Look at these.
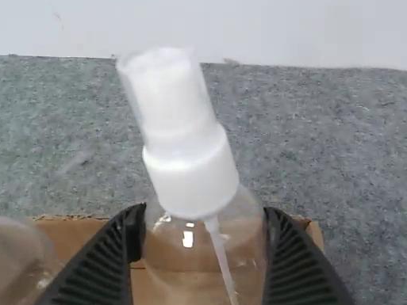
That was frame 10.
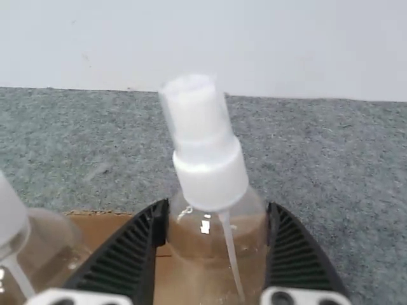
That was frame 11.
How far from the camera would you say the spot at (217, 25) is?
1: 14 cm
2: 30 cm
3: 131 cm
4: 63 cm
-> 2: 30 cm
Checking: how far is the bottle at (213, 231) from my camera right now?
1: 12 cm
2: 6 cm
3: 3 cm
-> 1: 12 cm
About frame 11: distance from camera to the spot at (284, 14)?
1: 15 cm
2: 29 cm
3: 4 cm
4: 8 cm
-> 2: 29 cm
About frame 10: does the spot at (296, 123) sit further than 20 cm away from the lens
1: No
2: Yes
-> 2: Yes
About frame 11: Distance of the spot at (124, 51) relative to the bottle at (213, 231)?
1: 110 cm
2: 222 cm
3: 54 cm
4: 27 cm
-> 4: 27 cm
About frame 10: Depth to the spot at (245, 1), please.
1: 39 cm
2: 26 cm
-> 2: 26 cm
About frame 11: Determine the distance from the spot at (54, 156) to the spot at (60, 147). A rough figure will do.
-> 1 cm
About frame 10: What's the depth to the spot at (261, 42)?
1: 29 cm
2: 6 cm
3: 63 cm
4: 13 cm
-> 1: 29 cm
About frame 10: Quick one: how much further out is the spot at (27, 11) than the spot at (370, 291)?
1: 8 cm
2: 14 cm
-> 1: 8 cm
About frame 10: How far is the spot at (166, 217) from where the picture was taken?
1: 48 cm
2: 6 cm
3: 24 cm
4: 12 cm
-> 4: 12 cm
